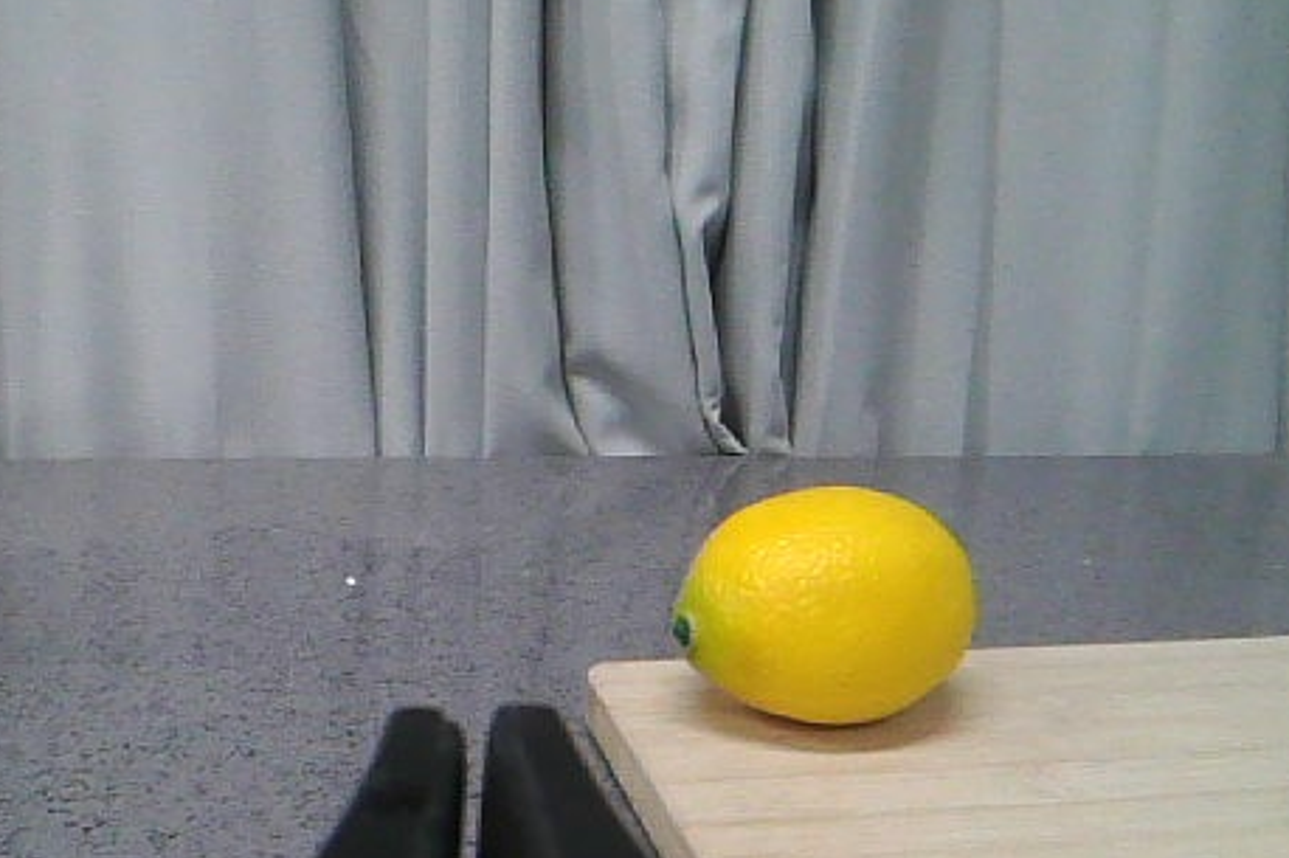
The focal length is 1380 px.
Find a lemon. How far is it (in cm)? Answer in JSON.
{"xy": [826, 606], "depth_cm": 36.3}
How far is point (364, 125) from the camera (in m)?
0.736
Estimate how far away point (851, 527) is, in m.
0.376
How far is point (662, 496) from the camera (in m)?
0.688
